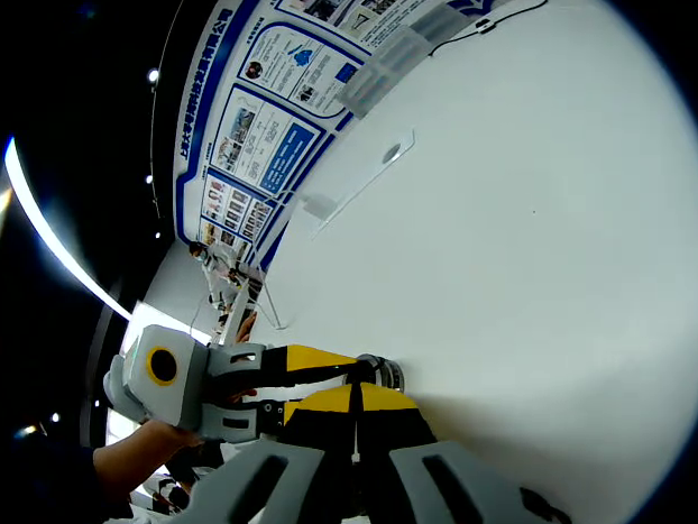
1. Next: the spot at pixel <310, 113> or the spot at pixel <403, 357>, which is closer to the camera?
the spot at pixel <403, 357>
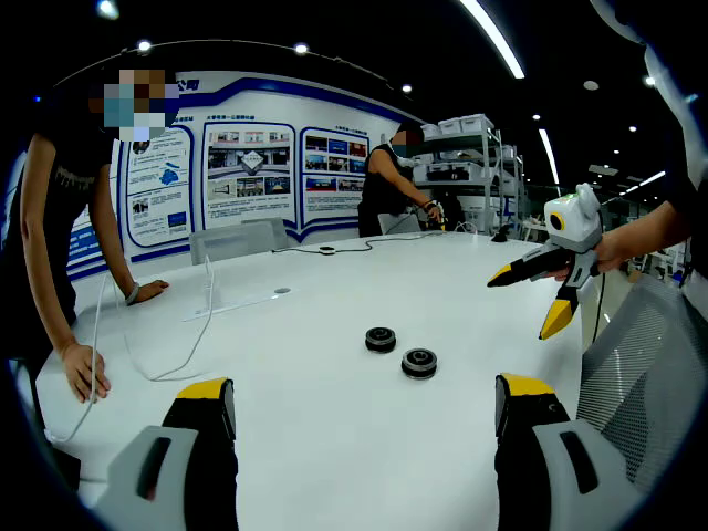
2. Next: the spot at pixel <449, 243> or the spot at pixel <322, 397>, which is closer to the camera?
the spot at pixel <322, 397>
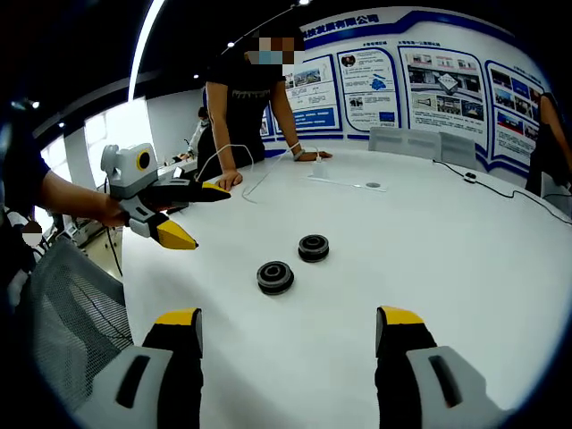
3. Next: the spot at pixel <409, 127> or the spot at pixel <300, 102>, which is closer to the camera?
the spot at pixel <409, 127>
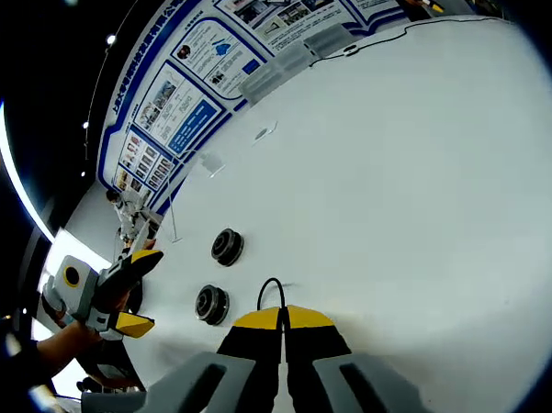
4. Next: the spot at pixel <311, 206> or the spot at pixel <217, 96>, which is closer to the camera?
the spot at pixel <311, 206>
